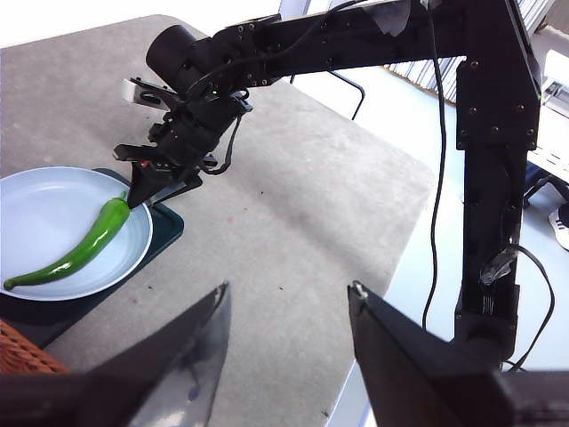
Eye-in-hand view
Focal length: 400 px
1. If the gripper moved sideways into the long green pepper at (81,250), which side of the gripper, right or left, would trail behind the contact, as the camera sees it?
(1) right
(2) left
(1) right
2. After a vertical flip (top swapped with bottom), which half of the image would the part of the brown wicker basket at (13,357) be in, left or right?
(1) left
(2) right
(1) left
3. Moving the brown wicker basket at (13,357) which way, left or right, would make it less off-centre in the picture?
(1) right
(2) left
(1) right
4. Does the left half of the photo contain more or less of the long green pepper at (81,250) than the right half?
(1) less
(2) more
(2) more
